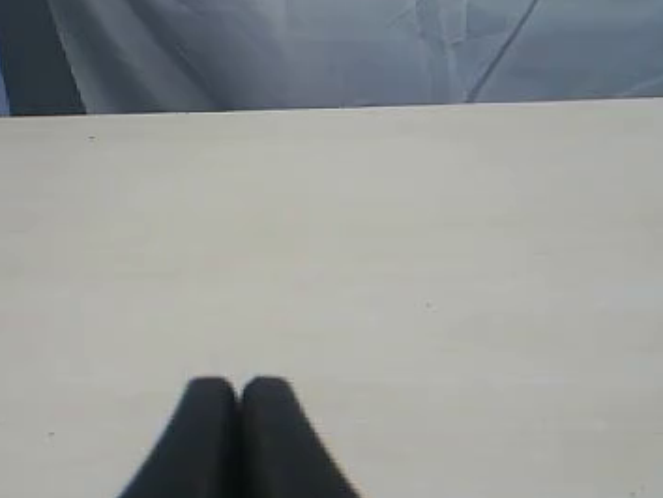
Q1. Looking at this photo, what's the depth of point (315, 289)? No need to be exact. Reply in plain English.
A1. Measured from the camera, point (315, 289) is 484 mm away.

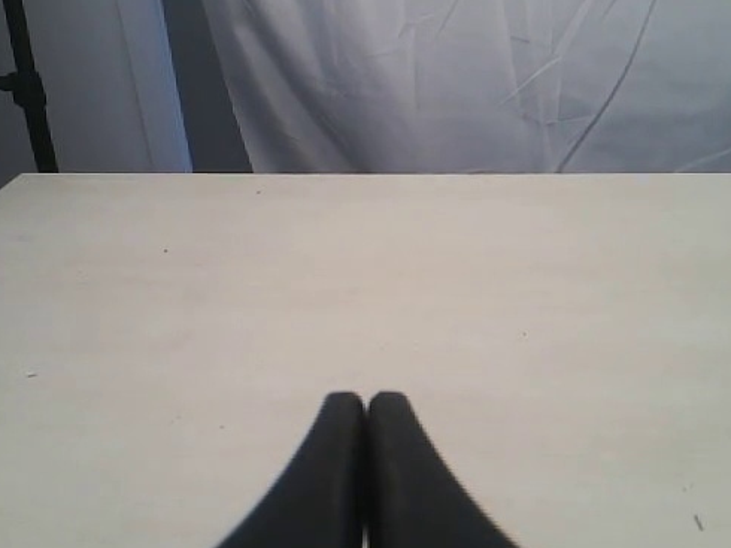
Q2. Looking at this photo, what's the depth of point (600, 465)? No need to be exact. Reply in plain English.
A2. Measured from the camera, point (600, 465) is 365 mm away.

